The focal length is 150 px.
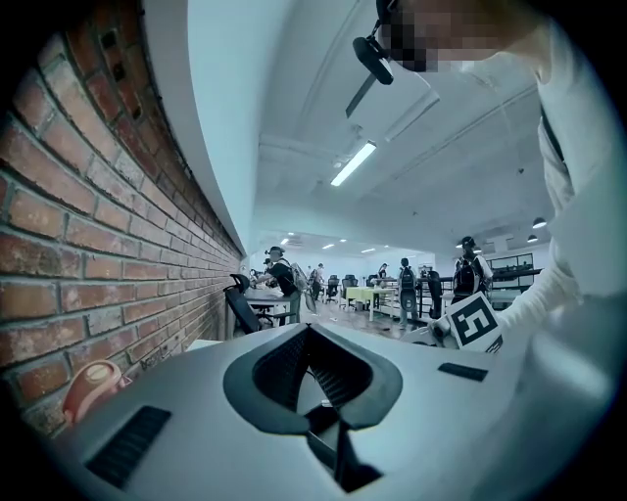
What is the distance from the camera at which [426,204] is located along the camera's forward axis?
12.848ft

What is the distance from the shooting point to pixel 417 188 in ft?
11.010

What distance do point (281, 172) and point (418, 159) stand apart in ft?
9.491

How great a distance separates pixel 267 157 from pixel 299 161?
58.5cm

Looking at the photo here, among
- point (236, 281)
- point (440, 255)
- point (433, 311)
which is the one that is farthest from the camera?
point (440, 255)

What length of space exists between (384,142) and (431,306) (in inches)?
109.22

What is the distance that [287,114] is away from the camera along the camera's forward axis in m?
1.631

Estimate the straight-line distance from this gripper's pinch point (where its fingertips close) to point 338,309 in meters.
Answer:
4.799

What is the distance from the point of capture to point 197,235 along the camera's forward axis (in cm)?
71.3

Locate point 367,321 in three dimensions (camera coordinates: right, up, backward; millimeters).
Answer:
(1338, -1727, -3286)

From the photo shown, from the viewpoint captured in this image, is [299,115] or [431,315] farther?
[431,315]

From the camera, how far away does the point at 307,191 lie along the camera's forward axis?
11.618 feet

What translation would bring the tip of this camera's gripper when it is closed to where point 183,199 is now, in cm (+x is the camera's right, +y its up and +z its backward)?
(-56.7, 27.7, -39.5)

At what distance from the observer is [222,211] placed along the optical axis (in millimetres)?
861

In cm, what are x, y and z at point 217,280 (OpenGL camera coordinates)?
(-85.9, -26.8, -118.7)

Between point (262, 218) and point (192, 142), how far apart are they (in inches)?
120.55

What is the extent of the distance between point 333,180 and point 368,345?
3047mm

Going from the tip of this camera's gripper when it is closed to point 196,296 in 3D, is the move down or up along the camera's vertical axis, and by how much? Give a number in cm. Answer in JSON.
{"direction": "down", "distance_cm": 21.7}

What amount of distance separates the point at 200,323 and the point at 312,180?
3.180 m

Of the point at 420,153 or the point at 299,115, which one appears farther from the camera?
the point at 420,153

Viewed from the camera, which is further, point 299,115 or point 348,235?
point 348,235

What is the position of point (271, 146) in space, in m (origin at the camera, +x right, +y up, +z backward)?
(-0.579, 1.484, -1.813)

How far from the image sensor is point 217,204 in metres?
0.751

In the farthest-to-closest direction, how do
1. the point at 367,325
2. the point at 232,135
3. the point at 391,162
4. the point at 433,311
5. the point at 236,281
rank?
the point at 367,325, the point at 391,162, the point at 433,311, the point at 236,281, the point at 232,135

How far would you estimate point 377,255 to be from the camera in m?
4.759

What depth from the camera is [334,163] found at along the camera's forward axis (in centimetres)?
217.5

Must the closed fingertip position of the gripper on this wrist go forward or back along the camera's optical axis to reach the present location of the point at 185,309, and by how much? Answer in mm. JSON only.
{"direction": "forward", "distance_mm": 472}
